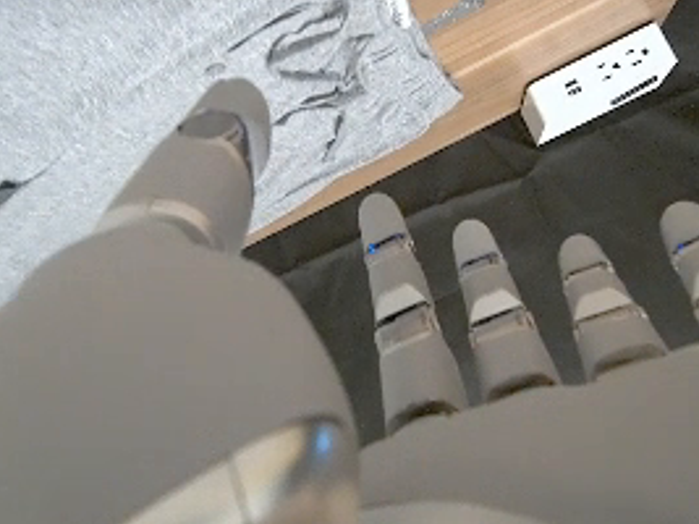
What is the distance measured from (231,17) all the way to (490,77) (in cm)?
31.3

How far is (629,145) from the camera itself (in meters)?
0.636

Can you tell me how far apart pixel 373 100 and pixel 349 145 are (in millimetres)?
70

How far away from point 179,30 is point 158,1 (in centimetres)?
2.3

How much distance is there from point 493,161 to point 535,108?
7.9 cm

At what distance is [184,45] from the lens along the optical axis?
32.3 centimetres

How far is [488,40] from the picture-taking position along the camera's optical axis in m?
0.481

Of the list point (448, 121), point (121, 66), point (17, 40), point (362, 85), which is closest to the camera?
point (17, 40)

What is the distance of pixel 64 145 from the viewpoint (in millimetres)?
358

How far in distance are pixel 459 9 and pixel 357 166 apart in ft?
0.622

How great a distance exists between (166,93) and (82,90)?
4.9cm

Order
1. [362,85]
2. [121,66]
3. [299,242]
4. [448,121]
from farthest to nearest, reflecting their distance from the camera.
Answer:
[299,242], [448,121], [362,85], [121,66]

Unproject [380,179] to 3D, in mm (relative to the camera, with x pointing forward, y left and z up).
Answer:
(695, -38, 92)

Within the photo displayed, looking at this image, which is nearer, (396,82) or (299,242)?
(396,82)

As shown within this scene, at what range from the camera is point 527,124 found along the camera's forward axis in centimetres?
66.9

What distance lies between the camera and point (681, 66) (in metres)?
0.629

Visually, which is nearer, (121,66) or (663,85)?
(121,66)

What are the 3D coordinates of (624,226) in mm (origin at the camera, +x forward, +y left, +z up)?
(625, -299, 36)

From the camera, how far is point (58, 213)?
42.2 cm

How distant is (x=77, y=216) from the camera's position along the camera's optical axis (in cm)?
44.1

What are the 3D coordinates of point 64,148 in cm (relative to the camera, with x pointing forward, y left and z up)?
(36.0, 17.6, 6.5)

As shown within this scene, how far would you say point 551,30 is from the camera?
51.0cm

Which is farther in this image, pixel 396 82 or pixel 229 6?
pixel 396 82
